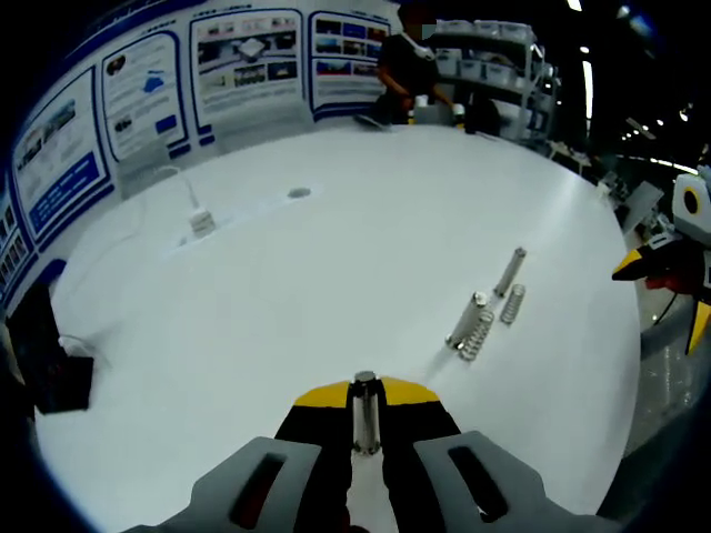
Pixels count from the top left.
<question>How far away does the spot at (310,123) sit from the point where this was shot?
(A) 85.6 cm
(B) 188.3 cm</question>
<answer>(A) 85.6 cm</answer>
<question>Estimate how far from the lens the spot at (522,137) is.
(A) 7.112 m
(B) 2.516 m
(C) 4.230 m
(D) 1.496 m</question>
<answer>(D) 1.496 m</answer>
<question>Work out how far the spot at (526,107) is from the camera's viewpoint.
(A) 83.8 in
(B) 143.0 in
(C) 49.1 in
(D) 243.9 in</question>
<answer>(C) 49.1 in</answer>
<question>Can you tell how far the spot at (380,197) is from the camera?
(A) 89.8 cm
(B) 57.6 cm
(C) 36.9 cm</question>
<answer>(C) 36.9 cm</answer>
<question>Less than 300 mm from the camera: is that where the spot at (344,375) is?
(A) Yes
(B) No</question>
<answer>(A) Yes</answer>
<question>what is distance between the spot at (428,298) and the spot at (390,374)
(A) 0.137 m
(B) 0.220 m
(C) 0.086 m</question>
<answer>(C) 0.086 m</answer>
